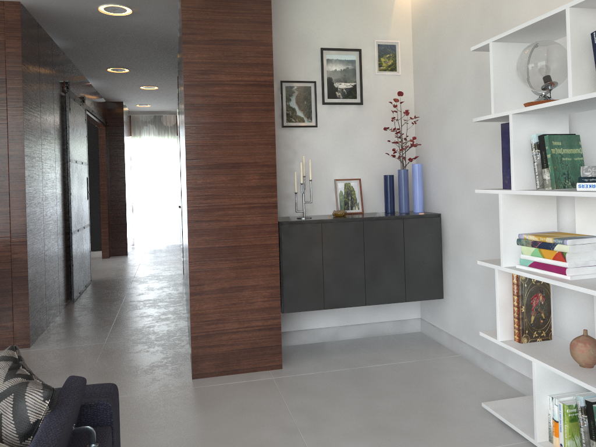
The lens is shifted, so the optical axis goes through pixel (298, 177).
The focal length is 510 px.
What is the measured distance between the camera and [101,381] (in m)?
3.09

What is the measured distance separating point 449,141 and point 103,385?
255 cm

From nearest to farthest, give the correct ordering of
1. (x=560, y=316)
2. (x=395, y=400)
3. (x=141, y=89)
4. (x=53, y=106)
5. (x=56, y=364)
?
(x=560, y=316), (x=395, y=400), (x=56, y=364), (x=53, y=106), (x=141, y=89)

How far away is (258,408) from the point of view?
8.72 ft

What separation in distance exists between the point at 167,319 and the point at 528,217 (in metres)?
3.18

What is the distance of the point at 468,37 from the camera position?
3.17 m

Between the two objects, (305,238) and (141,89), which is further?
(141,89)

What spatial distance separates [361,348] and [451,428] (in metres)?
1.19

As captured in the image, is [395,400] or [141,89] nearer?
[395,400]

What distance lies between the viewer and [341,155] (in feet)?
12.4

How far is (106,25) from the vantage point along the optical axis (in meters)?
4.42

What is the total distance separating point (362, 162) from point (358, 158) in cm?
5

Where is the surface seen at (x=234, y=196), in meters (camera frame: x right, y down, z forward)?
(-0.39, 0.12, 3.15)

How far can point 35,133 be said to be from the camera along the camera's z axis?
411 centimetres

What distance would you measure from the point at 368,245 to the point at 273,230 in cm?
65

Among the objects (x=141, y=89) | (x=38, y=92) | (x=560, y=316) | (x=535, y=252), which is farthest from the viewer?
(x=141, y=89)

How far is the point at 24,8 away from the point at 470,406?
403cm

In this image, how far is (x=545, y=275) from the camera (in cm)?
217

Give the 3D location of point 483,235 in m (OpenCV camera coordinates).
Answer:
(1.11, 0.35, 3.07)

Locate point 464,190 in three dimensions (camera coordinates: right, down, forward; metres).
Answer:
(1.06, 0.08, 3.26)

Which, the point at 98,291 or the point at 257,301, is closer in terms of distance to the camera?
the point at 257,301

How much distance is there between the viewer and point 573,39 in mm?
1948

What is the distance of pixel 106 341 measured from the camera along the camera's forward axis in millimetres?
3882
